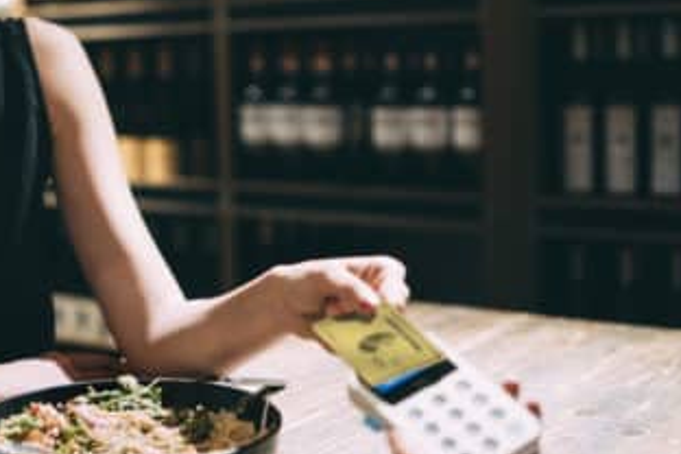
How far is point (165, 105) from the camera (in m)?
3.123
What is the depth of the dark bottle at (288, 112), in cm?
286.9
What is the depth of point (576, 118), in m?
2.475
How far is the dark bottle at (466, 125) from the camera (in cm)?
262.1
